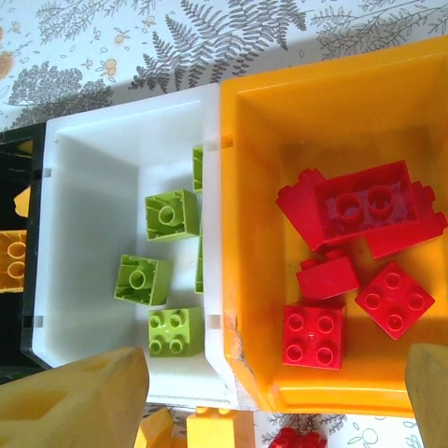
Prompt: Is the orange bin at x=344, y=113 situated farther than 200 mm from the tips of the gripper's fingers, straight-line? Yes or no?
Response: no

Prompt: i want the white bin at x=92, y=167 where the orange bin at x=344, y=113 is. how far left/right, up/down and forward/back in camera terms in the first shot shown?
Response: 164 mm to the right, 25 mm up and 38 mm back

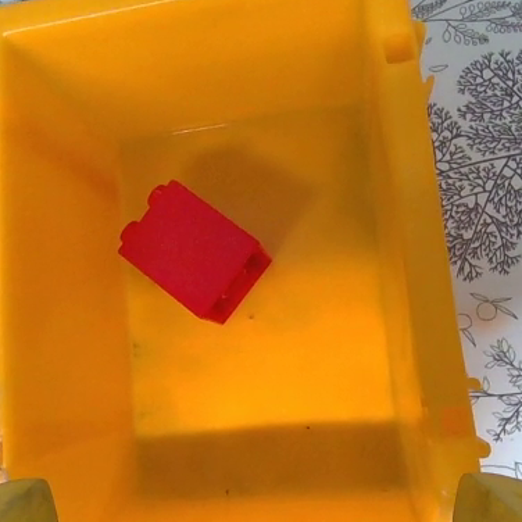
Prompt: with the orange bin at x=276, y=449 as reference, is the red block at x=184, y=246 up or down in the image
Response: up

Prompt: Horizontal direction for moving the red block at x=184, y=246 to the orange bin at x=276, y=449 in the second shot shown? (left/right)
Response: right

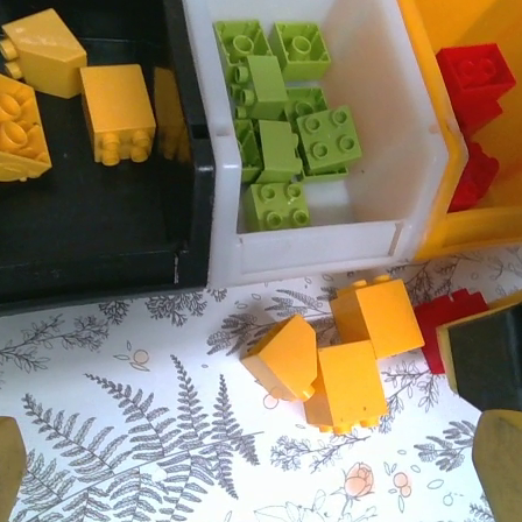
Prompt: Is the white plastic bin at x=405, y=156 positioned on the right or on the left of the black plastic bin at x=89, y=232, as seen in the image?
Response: right

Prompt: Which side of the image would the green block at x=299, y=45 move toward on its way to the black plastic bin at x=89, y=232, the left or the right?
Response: left

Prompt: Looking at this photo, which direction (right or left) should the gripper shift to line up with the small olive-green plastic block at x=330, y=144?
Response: right

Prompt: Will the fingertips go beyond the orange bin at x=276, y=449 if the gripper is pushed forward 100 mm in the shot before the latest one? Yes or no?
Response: yes

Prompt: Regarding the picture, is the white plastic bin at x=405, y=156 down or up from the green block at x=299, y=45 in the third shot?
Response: down

